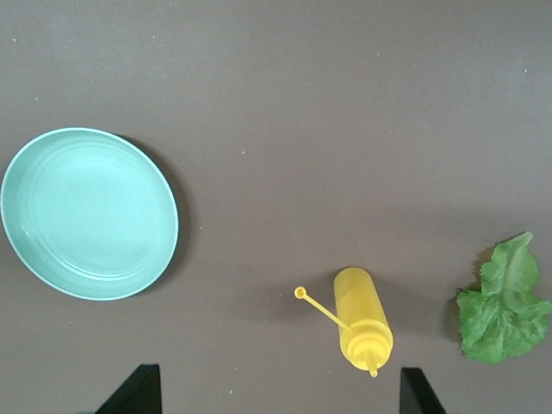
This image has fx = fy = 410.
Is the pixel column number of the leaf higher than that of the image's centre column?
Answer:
yes
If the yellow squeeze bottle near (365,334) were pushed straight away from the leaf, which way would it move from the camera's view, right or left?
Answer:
left
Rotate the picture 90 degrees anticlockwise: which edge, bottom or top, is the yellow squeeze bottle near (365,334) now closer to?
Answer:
top
